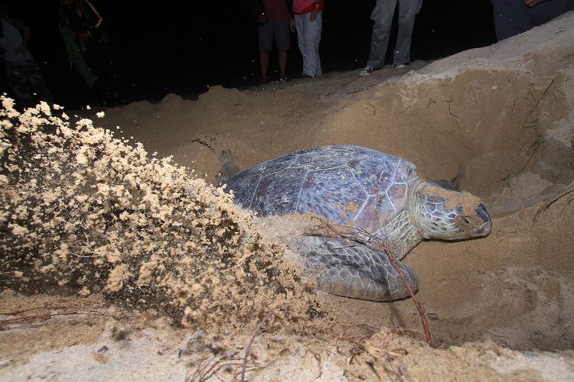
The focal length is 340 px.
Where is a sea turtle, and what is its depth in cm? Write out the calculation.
Pixel: (360, 209)
Edge pixels: (226, 182), (486, 234)
Span in the image = sqrt((486 - 226)^2 + (234 - 182)^2) = 265 px
Real span: about 136.6 cm
Distance = focal length * real span / span in the image = 340 * 136.6 / 265 = 175.3 cm
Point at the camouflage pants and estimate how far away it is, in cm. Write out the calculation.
Pixel: (27, 82)
Edge pixels: (11, 61), (47, 101)
Span in the image = sqrt((47 - 11)^2 + (101 - 61)^2) = 54 px
Real span: about 59.2 cm
Distance = focal length * real span / span in the image = 340 * 59.2 / 54 = 372.7 cm
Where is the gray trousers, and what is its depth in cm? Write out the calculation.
Pixel: (309, 42)
Edge pixels: (308, 13), (312, 76)
Span in the image = sqrt((312 - 308)^2 + (76 - 13)^2) = 63 px
Real span: about 76.3 cm
Distance = focal length * real span / span in the image = 340 * 76.3 / 63 = 411.8 cm
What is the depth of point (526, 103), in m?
2.07
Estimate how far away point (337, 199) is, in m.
1.71
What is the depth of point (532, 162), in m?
1.96
